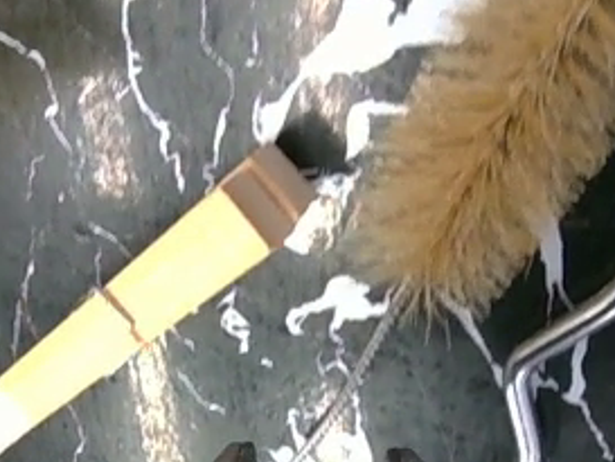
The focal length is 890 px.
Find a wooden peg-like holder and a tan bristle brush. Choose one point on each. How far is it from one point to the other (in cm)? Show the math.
Wooden peg-like holder: pixel (233, 231), depth ≈ 13.8 cm
Tan bristle brush: pixel (462, 179), depth ≈ 11.9 cm
Difference across the image ≈ 3.3 cm
Depth difference = 13.8 − 11.9 = 1.9 cm
Straight-line distance = √(difference across the image² + depth difference²) = √(3.3² + 1.9²) = 3.8 cm
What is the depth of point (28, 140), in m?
0.169
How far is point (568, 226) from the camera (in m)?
0.133
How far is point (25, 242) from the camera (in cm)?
18.6
